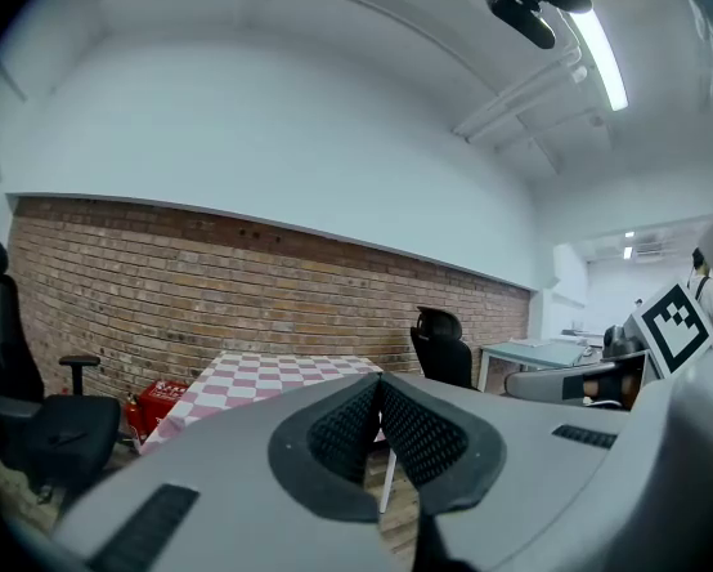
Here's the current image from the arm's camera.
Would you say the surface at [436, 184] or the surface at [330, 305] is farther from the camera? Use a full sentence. Of the surface at [436, 184] and the surface at [330, 305], the more remote from the camera is the surface at [436, 184].
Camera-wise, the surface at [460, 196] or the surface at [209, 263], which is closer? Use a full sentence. In the depth comparison of the surface at [460, 196] and the surface at [209, 263], the closer one is the surface at [209, 263].
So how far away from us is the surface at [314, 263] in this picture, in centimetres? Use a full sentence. The surface at [314, 263] sits 109.4 cm from the camera.
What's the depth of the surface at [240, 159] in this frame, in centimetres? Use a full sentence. Judging by eye, the surface at [240, 159] is 82.2 cm from the camera.
